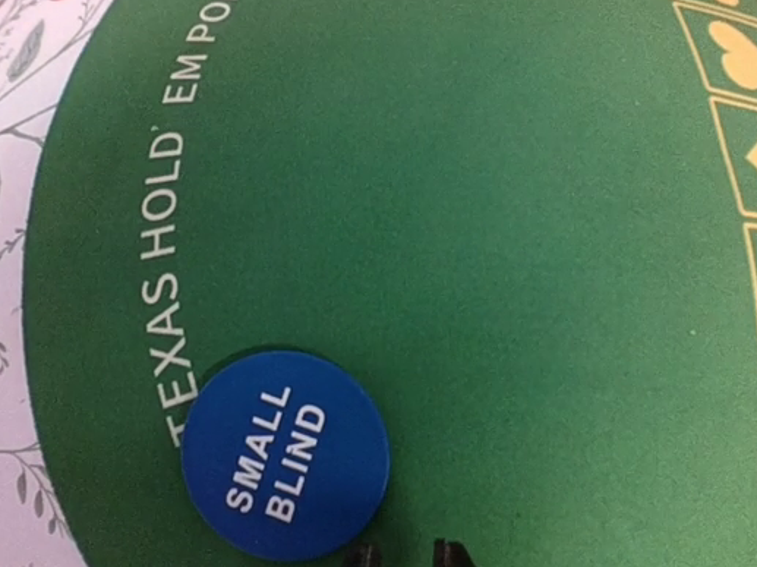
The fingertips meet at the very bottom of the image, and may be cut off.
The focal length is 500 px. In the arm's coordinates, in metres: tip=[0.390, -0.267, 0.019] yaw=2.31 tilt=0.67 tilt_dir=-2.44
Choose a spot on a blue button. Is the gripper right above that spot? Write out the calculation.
Blue button: pixel (284, 438)
Where the gripper would land: (405, 546)
Error right in the picture ≈ -0.027 m
Error up in the picture ≈ 0.025 m
Picture right, in the arm's axes = (cos(yaw), sin(yaw)) = (cos(2.31), sin(2.31)) = (-0.674, 0.739)
Picture up, in the arm's axes = (-sin(yaw), cos(yaw)) = (-0.739, -0.674)
Move = error right × picture right + error up × picture up = -0.027 × (-0.674, 0.739) + 0.025 × (-0.739, -0.674) = (0.000, -0.037) m
Target = tip + move = (0.390, -0.267) + (0.000, -0.037) = (0.390, -0.304) m
Length of the move = √(0.000² + (-0.037)²) = 0.037 m
Lined up (within 0.02 m)? 0.037 ≥ 0.02, so no
